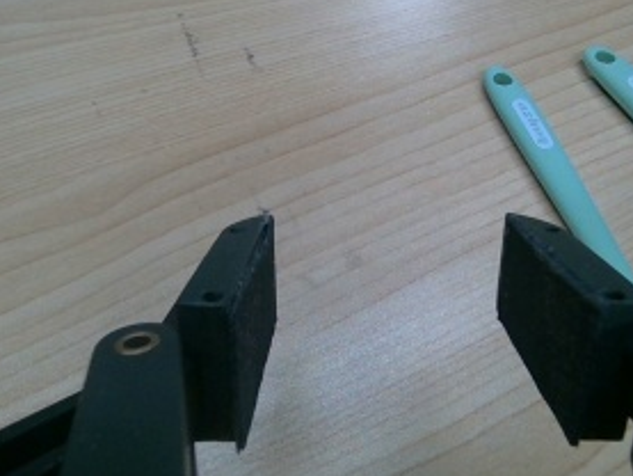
whats closer to the camera pixel <350, 234> or pixel <593, 268>
Reply in plain English. Going with pixel <593, 268>.
Which is nearer to us in this shot, pixel <618, 35> or the brush handle @ <549, 165>? Reply in plain English. The brush handle @ <549, 165> is closest.
Tell me the distance from the viewpoint to pixel <332, 225>. Answer in centimetres. Reply in plain English. It's about 16.8 centimetres away.
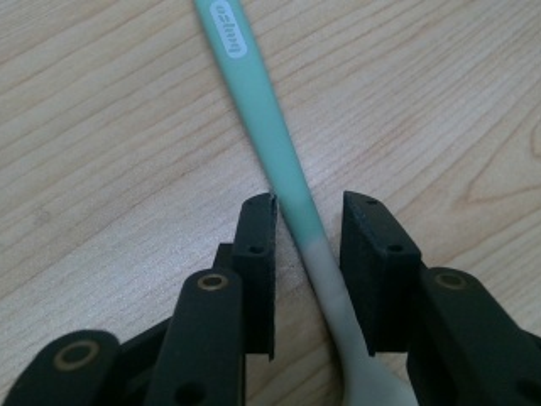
Which is nearer to us in this shot, pixel <435, 305> or the spatula @ <284, 180>? Reply in plain English. Pixel <435, 305> is closest.
Tell me the distance from the viewpoint to pixel <16, 242>. Answer in centimetres. Reply in plain English. It's about 11.7 centimetres away.
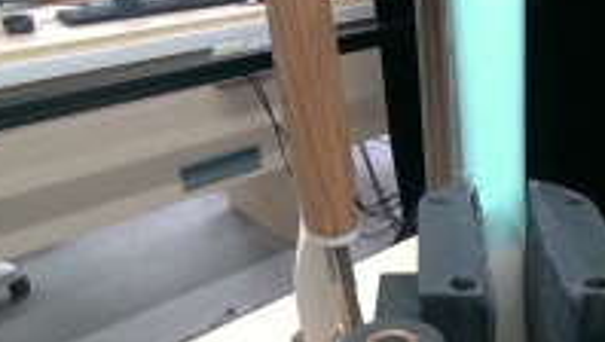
Which is nearer to us in this shot, pixel <310, 65> or pixel <148, 337>? Reply in plain English. Pixel <310, 65> is closest.
Tell me the distance from the viewpoint to pixel <218, 126>. Answer in centimetres. Reply in plain English. It's about 166.4 centimetres away.
